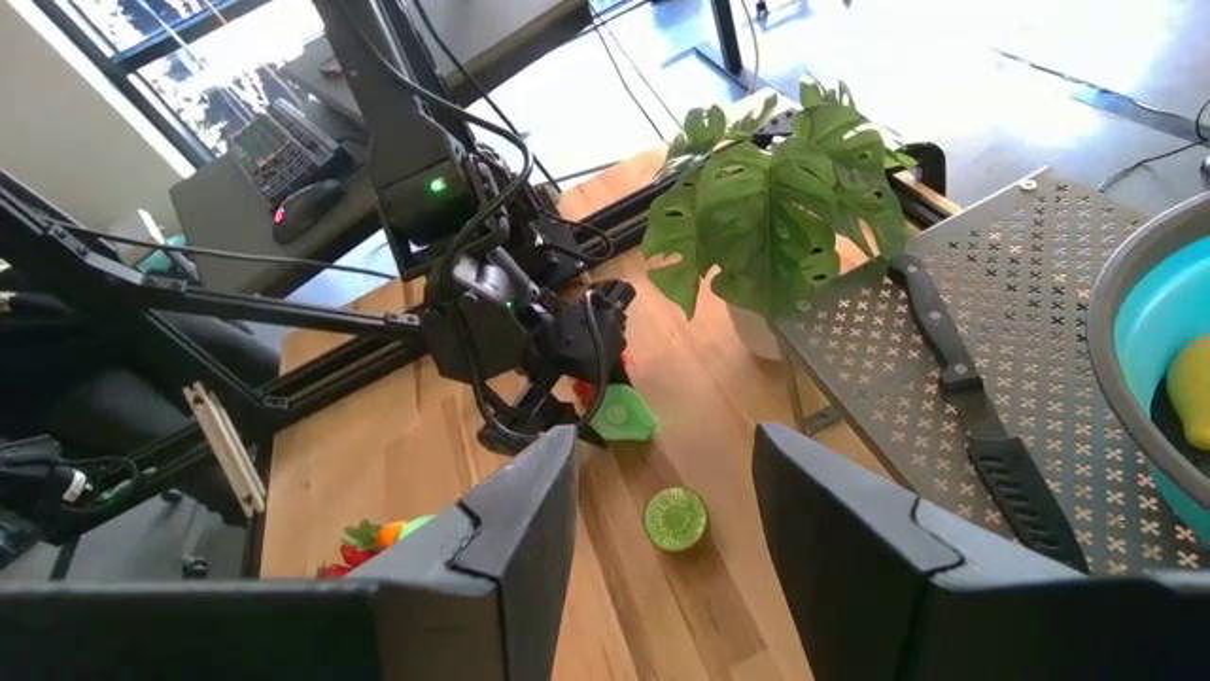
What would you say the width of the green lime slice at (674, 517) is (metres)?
roughly 0.05m
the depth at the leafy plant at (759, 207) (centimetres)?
The leafy plant at (759, 207) sits about 38cm away.
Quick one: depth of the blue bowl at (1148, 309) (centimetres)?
Looks like 26cm.
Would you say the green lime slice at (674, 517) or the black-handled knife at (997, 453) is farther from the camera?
The more distant is the green lime slice.
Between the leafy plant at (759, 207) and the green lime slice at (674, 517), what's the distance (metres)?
That's roughly 0.23m.
